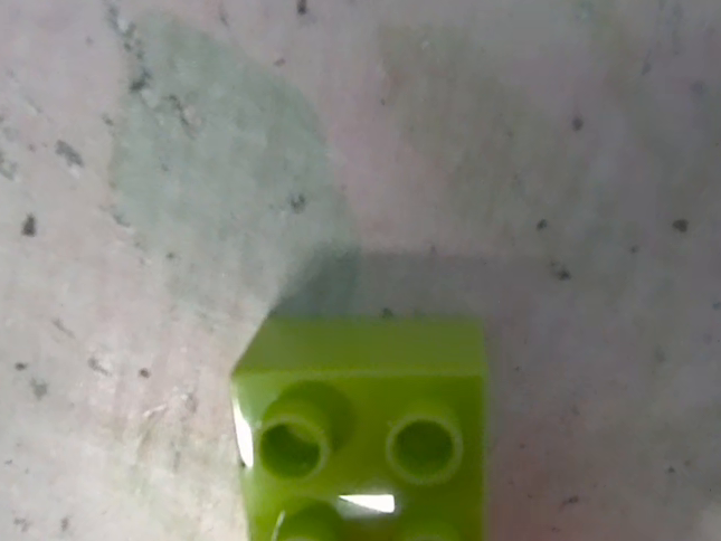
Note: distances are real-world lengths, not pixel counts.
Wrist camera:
Length of the straight line joining point (537,187) and point (300,139)? Roughly is fine. Tell me briefly.
Answer:
Roughly 3 cm.
What's the spatial distance between point (16,222) and point (472,2)? Roughly is fine. Tell me briefly.
Answer:
Around 7 cm.
Q: distance between point (158,119) and point (567,481)? Roughly is fine. Tell me briefly.
Answer:
About 8 cm apart.
